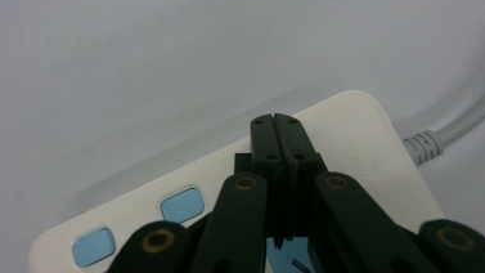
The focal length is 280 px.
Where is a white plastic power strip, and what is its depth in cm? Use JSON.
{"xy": [346, 121], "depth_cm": 11.4}
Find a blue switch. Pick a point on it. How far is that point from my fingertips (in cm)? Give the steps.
Where the fingertips would meet: pixel (274, 137), depth ≈ 11.4 cm
Blue switch: pixel (183, 206), depth ≈ 11.6 cm
Ahead = object depth − fingertip depth = 11.6 − 11.4 = 0.2 cm
Right of the fingertips ≈ -3.8 cm
Down from the fingertips ≈ 2.9 cm
Total distance = √(ahead² + right² + down²) = √(0.2² + (-3.8)² + 2.9²) = 4.8 cm
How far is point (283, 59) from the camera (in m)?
0.154
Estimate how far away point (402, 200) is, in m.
0.105
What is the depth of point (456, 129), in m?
0.119
